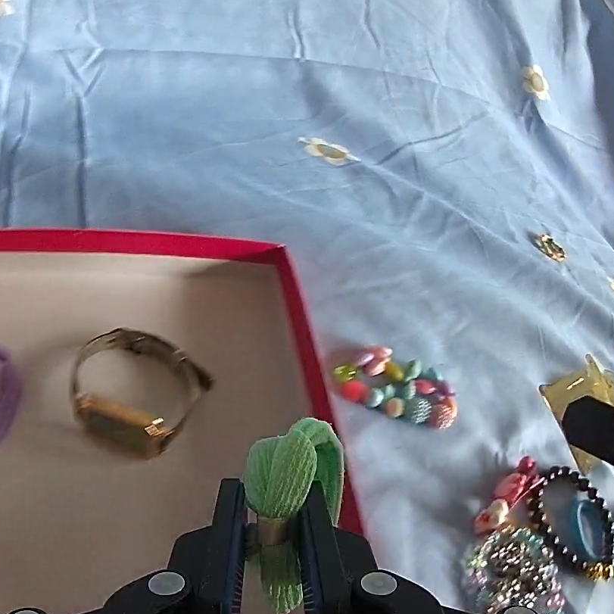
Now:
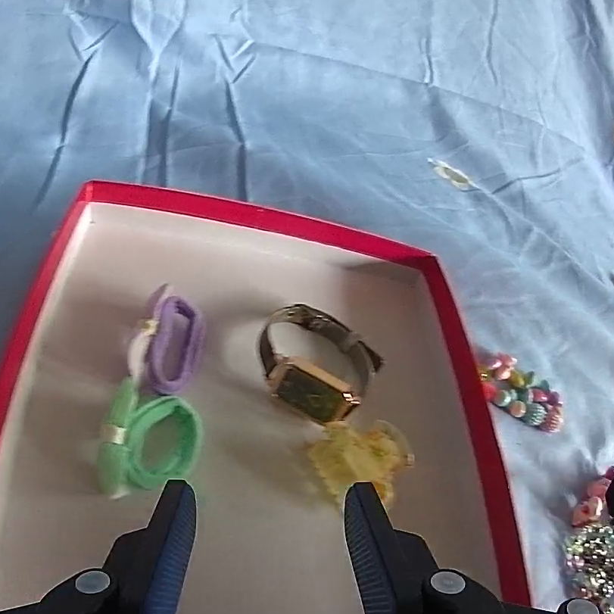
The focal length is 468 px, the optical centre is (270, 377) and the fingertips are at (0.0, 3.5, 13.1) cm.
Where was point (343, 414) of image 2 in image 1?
[158, 447]
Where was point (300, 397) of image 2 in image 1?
[111, 434]
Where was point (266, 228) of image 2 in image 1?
[92, 250]
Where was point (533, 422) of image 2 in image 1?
[416, 420]
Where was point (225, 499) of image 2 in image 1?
[42, 552]
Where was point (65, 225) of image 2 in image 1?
out of view
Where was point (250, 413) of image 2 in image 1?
[66, 457]
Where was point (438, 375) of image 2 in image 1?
[288, 382]
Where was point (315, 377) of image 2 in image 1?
[111, 414]
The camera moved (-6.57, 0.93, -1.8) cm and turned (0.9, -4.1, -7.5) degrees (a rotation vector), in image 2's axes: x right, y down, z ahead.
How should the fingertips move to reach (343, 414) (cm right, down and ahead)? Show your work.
Same point in image 1: (158, 447)
Lens distortion: small
With the camera's turn undone = (158, 447) rotated by (-0.9, 4.1, 7.5) degrees = (184, 441)
Parallax in x = 184 - 343 = -159 px
Pixels from centre = 184 - 270 = -86 px
Depth = (focal length * move right - pixels from centre * move ahead) / parallax = (468 * (-6.57) - (-86) * (-1.8)) / (-159) = (-3074.76 - 154.8) / (-159) = -3229.56 / (-159) = 20.3 cm
Right of the camera = (x - centre x) * depth / focal length = (343 - 270) * 20.3 / 468 = 3.2 cm
Down from the camera = (y - centre y) * depth / focal length = (414 - 377) * 20.3 / 468 = 1.6 cm
Offset = (right, down, depth) - fingertips = (3.2, 1.6, 20.3) - (0.0, 3.5, 13.1) = (3.2, -1.9, 7.2) cm
Would the fingertips close on that exact spot? no
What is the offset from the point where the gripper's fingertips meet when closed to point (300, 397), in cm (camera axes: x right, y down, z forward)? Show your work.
Same point in image 1: (111, 434)
Lens distortion: small
With the camera's turn undone = (111, 434) rotated by (-0.9, 4.1, 7.5) degrees = (141, 421)
Parallax in x = 141 - 300 = -159 px
Pixels from centre = 141 - 270 = -129 px
Depth = (focal length * move right - pixels from centre * move ahead) / parallax = (468 * (-6.57) - (-129) * (-1.8)) / (-159) = (-3074.76 - 232.2) / (-159) = -3306.96 / (-159) = 20.8 cm
Right of the camera = (x - centre x) * depth / focal length = (300 - 270) * 20.8 / 468 = 1.3 cm
Down from the camera = (y - centre y) * depth / focal length = (397 - 377) * 20.8 / 468 = 0.9 cm
Offset = (right, down, depth) - fingertips = (1.3, 0.9, 20.8) - (0.0, 3.5, 13.1) = (1.3, -2.6, 7.7) cm
Would the fingertips close on that exact spot? no
